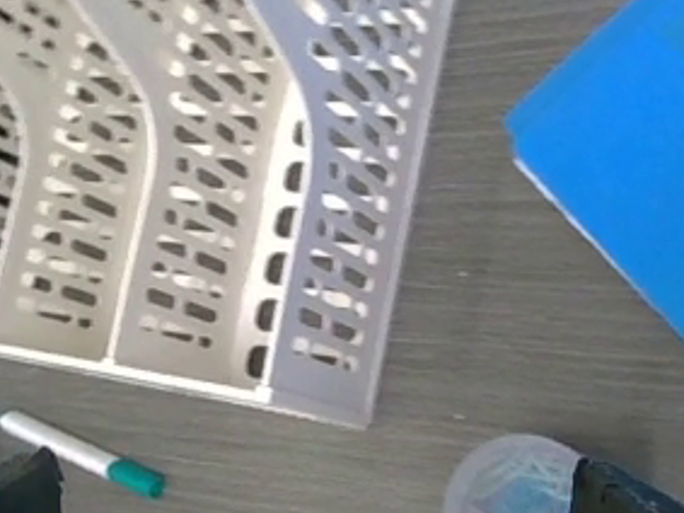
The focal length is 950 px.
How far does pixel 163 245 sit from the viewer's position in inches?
18.19

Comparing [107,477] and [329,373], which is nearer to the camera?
[329,373]

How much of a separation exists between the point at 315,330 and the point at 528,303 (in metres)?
0.095

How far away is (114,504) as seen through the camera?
48.6 cm

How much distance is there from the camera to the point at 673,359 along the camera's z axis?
0.374 m

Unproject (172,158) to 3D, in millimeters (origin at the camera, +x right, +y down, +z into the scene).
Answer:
(-74, -42, 421)

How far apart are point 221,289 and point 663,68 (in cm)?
22.3

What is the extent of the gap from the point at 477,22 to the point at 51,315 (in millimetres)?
256

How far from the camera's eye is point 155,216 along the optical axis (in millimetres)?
416

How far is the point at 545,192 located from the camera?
0.415m

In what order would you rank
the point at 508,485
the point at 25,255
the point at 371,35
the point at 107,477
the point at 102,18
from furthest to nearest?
1. the point at 107,477
2. the point at 25,255
3. the point at 371,35
4. the point at 102,18
5. the point at 508,485

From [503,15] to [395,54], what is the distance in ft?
0.201

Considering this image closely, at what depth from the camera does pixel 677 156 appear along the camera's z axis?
0.390m

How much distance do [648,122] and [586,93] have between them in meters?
0.032

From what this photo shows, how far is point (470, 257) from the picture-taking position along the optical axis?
16.81 inches

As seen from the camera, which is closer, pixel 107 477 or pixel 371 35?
pixel 371 35

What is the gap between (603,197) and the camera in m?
0.401

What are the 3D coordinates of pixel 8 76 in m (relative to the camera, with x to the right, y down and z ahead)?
(-0.152, -0.081, 0.439)

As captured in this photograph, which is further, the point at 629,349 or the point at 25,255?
the point at 25,255

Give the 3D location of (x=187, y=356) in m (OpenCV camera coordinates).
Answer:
(-0.072, 0.047, 0.438)

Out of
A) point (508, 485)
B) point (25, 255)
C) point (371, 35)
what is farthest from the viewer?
point (25, 255)

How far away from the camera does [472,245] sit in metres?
0.428

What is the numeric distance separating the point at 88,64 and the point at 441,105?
0.176 m
